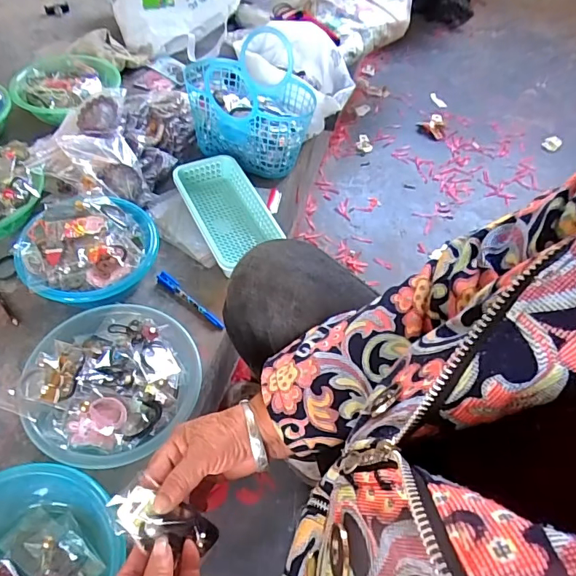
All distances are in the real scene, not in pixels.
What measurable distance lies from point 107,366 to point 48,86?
2.511ft

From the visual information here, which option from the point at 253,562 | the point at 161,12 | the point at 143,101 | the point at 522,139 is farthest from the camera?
the point at 522,139

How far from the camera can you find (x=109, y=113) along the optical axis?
36.41 inches

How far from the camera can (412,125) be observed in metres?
1.533

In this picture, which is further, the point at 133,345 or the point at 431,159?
the point at 431,159

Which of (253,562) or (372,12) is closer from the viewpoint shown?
(253,562)

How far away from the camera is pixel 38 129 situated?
108.4 cm

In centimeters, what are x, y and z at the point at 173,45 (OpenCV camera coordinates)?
(-33.2, -69.9, 135.1)

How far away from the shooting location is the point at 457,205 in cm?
128.9

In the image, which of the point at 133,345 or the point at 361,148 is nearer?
the point at 133,345

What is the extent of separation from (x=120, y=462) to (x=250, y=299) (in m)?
0.275

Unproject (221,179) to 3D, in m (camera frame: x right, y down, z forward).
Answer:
(-0.141, -0.225, 0.970)

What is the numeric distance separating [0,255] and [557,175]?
1441 millimetres

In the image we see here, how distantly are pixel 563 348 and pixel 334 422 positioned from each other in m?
0.263

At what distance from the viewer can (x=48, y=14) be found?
149.0 centimetres

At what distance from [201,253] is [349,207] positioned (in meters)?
0.542

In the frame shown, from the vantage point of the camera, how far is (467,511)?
0.435ft

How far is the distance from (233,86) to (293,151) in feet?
0.679

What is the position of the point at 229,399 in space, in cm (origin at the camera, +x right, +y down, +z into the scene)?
(-11.1, 21.1, 86.9)

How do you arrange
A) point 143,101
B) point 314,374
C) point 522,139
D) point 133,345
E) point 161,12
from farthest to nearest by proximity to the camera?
point 522,139 → point 161,12 → point 143,101 → point 133,345 → point 314,374

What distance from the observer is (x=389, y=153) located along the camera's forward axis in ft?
4.693

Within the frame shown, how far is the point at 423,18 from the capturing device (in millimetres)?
1917

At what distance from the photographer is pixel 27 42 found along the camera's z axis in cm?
136.5
